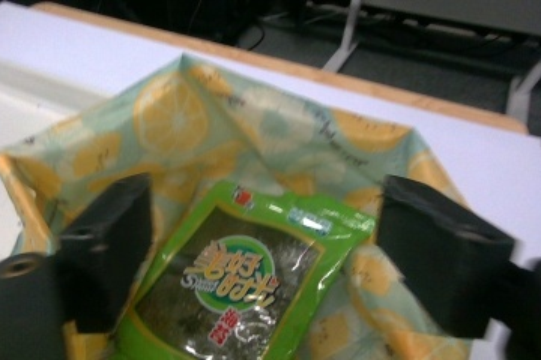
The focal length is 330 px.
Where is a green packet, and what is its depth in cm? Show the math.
Location: (241, 275)
Opposite edges: (169, 240), (307, 328)
Size in pixels = sqrt((307 - 169)**2 + (328 - 240)**2) = 164 px
Actual size ~ 10.2 cm
Depth = focal length * actual size / size in pixels = 330 * 10.2 / 164 = 20.5 cm
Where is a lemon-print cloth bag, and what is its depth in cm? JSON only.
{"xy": [200, 126], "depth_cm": 19.5}
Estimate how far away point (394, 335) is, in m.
0.153
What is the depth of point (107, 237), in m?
0.066
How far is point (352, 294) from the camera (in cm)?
18.9
